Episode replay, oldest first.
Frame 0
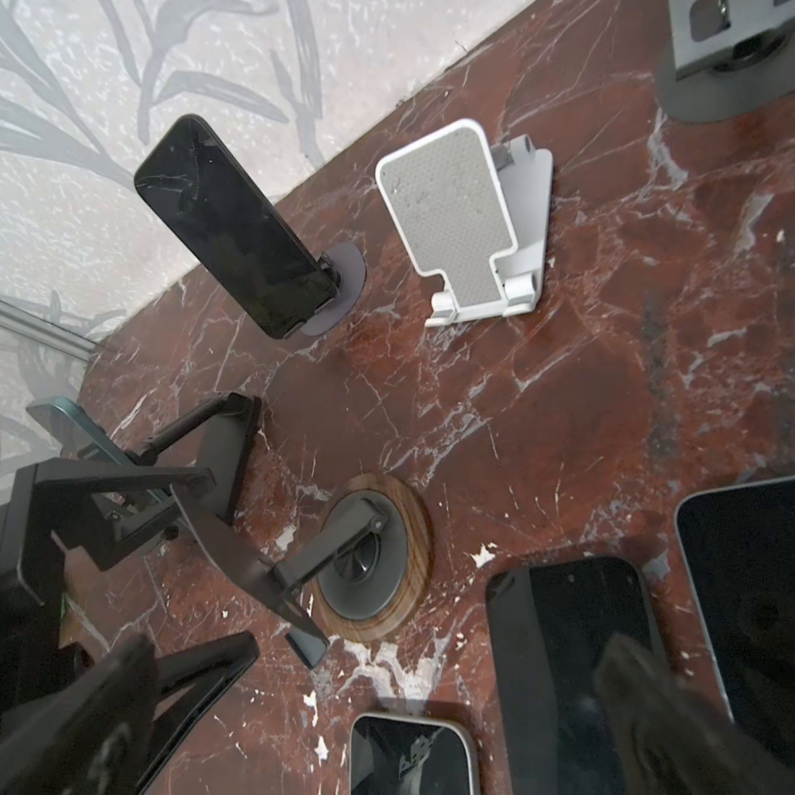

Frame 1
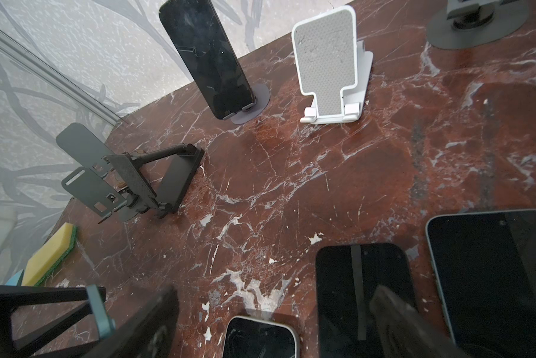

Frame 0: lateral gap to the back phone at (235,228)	9.4 cm left.
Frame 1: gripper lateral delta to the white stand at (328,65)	6.2 cm right.
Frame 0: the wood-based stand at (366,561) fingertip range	17.7 cm.
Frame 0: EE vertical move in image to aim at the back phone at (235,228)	Up.
